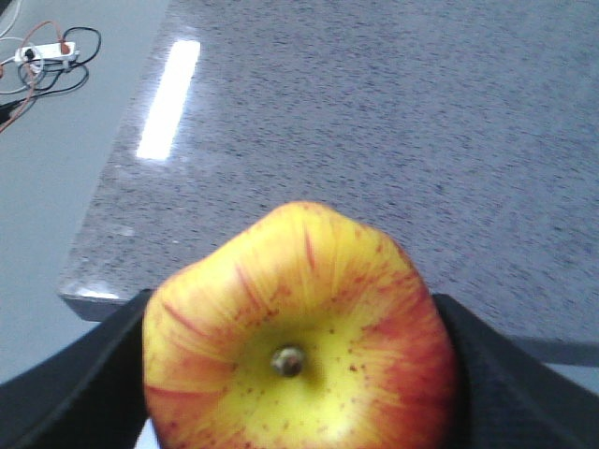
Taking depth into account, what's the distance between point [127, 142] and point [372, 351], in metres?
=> The distance is about 0.333 metres.
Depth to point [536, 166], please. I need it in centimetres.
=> Maybe 36.5 centimetres.
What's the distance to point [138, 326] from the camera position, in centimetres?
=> It's 9.6 centimetres away.
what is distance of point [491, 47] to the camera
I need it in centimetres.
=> 45.1 centimetres, roughly.
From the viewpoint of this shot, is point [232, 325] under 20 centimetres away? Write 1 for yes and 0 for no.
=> 1
